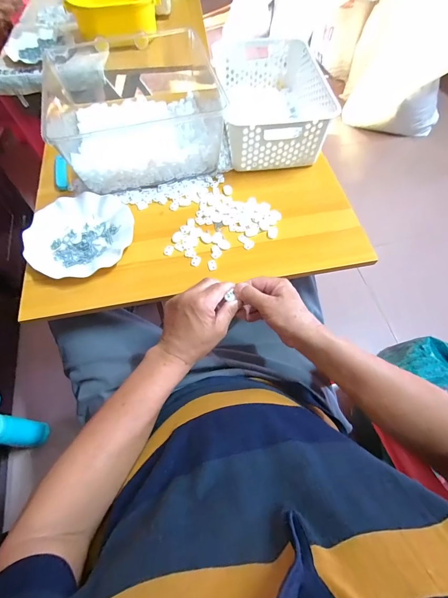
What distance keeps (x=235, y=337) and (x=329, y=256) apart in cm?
22.1

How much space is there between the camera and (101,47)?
853 mm

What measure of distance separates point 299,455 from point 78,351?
15.95 inches

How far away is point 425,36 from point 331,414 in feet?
5.355

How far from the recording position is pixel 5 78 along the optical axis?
0.822 metres

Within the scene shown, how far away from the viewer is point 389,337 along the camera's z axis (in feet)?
3.256

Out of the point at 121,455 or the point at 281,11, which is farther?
the point at 281,11

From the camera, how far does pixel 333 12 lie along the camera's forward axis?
4.931 ft

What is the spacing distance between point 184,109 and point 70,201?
1.111 ft

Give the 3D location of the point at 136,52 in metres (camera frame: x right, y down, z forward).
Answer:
(-0.252, -0.707, 0.864)

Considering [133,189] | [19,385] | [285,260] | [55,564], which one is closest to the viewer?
[55,564]

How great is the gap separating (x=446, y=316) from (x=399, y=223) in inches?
22.50

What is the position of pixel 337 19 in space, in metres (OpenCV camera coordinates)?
(0.578, -1.422, 1.532)

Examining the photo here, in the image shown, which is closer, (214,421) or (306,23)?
(214,421)

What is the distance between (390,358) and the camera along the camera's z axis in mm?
724

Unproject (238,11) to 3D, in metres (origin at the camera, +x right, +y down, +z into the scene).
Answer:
(0.090, -1.784, 1.866)

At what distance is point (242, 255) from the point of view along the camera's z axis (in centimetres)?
52.3

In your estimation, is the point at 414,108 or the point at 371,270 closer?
the point at 414,108

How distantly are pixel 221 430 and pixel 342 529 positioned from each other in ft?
0.453

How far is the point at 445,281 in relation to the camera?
61.14 inches

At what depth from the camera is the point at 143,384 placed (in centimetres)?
36.3

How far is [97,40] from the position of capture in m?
0.845

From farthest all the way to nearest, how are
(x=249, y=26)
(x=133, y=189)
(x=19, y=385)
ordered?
(x=249, y=26), (x=19, y=385), (x=133, y=189)
